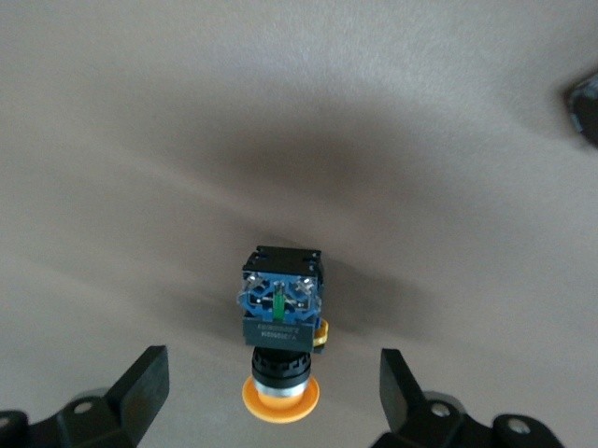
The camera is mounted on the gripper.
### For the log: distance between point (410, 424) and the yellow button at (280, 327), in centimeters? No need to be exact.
roughly 7 centimeters

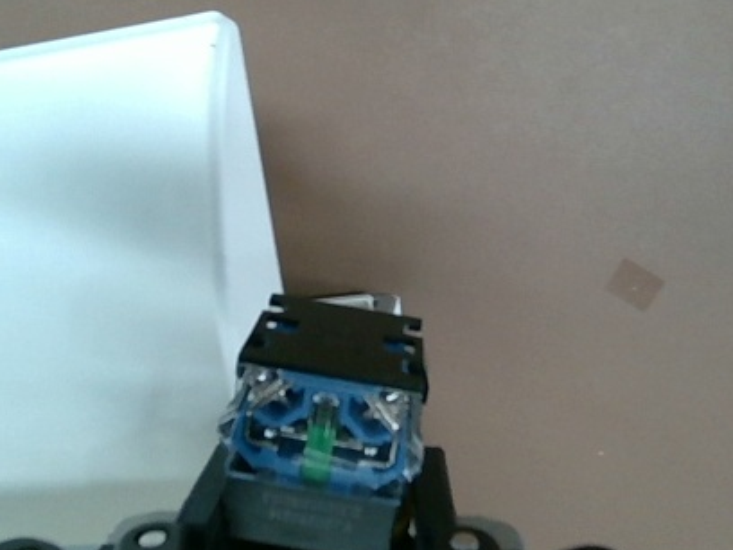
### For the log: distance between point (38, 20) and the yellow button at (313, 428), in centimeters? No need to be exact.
roughly 42 centimeters

